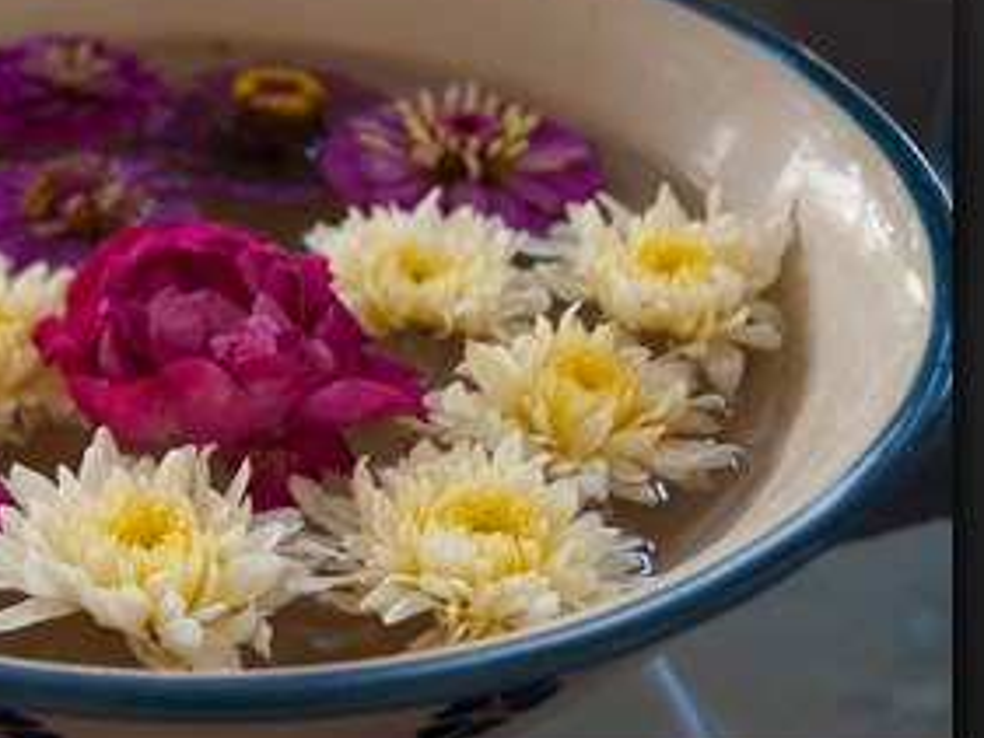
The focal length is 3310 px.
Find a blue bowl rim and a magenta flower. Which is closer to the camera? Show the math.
Blue bowl rim: at (120, 680), depth ≈ 66.2 cm
Magenta flower: at (222, 351), depth ≈ 79.0 cm
Depths: 66.2 < 79.0
Answer: blue bowl rim
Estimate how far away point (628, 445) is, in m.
0.795
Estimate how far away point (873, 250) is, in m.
0.829
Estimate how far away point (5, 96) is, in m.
0.967
